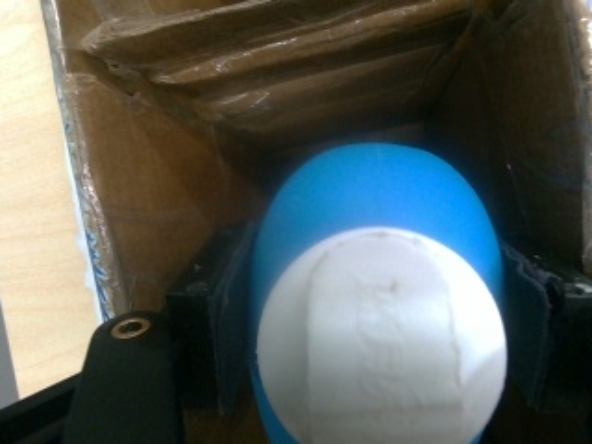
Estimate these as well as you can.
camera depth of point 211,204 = 14.2 centimeters.
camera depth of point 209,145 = 15.0 centimeters.
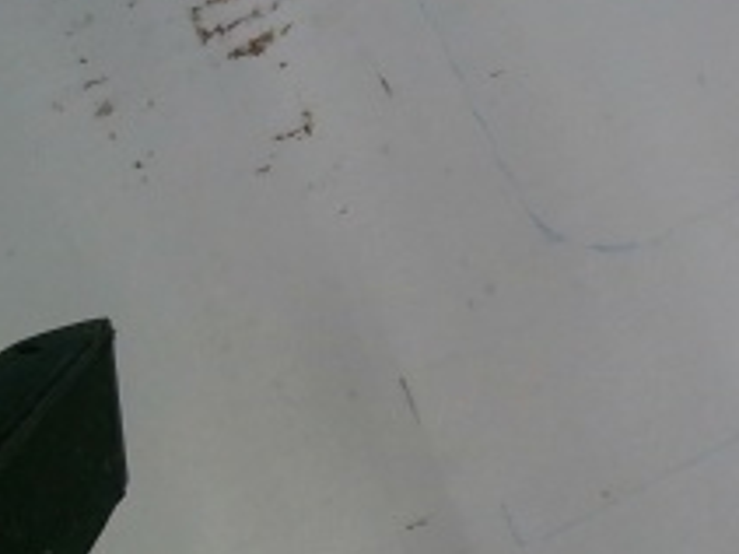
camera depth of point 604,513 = 24.2 centimeters.
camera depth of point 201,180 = 25.5 centimeters.
